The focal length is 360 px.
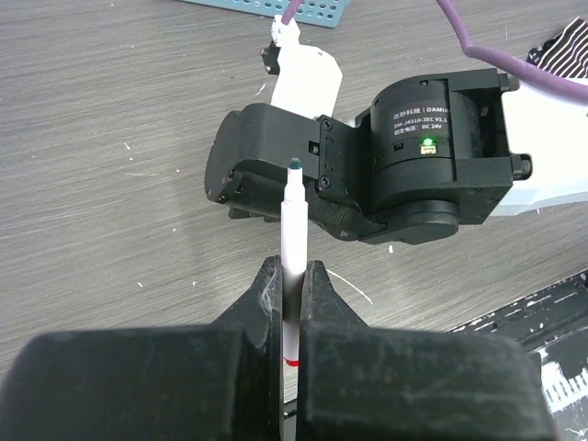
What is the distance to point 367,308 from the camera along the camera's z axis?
0.421 metres

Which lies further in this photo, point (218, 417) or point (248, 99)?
point (248, 99)

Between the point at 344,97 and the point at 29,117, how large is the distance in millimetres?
392

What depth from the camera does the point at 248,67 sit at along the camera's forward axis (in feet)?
1.598

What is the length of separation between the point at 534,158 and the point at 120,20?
52.1 centimetres

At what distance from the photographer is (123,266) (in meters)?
0.388

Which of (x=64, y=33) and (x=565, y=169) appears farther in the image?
(x=64, y=33)

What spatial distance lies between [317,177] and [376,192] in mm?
33

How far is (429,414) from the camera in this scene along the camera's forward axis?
30 mm

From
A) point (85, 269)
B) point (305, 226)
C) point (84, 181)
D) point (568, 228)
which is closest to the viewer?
point (305, 226)

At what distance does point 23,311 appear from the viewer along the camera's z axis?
35.9 centimetres

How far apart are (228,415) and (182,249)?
389 mm

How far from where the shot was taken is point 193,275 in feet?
1.306

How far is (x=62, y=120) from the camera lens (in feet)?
1.386

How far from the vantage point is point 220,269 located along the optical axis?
0.405 m

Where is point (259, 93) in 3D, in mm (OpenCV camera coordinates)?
(-46, -172, 478)

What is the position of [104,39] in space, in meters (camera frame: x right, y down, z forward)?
(-0.247, -0.239, 0.463)
